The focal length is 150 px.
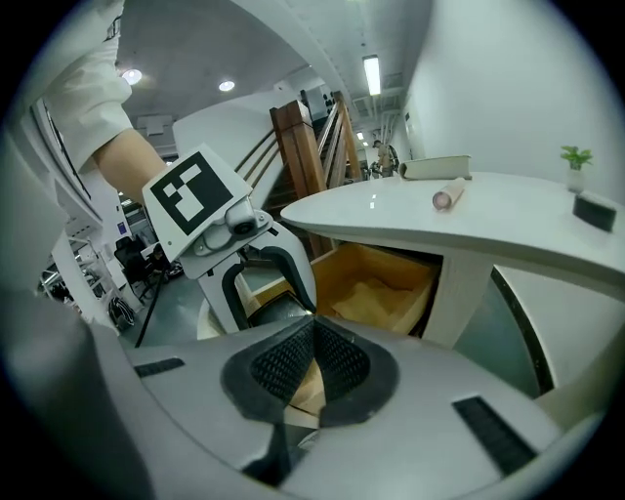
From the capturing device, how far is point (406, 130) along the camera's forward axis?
260.2cm

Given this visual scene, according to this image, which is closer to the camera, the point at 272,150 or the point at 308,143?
the point at 308,143

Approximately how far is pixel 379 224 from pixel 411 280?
0.771 feet

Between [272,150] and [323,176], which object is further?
[272,150]

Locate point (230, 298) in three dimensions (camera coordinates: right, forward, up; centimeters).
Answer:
(-8.0, 12.3, -5.1)

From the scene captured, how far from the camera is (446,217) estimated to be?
0.081m

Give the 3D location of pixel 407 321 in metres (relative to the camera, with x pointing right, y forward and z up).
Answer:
(0.126, 0.169, -0.105)

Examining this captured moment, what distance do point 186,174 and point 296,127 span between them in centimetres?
89.3

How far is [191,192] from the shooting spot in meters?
0.094

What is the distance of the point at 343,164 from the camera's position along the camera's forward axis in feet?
6.502

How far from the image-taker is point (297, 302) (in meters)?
0.161

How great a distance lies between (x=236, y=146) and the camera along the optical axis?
6.308ft

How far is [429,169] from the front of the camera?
26.0cm

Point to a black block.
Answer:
[594, 210]

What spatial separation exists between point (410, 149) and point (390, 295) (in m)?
3.909

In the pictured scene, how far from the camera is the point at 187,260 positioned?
0.353 feet

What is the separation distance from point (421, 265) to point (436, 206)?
0.580ft

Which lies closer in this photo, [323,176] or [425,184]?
[425,184]
